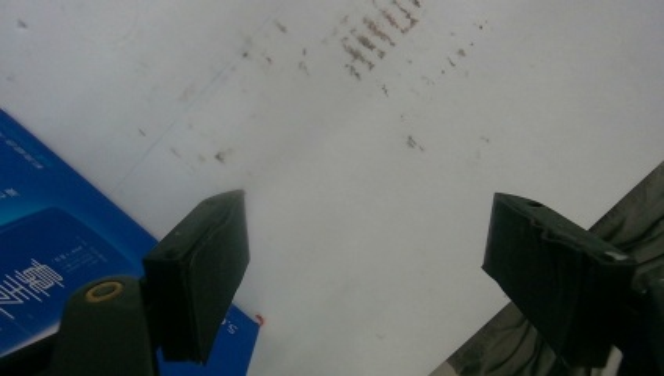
Need the closer of the bare sheet located at x=353, y=195 and the blue box located at x=47, y=251 to the camera.
Answer: blue box
What's the distance from my viewpoint to the point at x=423, y=342 (metres)? Digits only.
Answer: 0.292
Is the point at x=47, y=33 more in the foreground than the point at x=163, y=287? (Y/N)
Answer: N
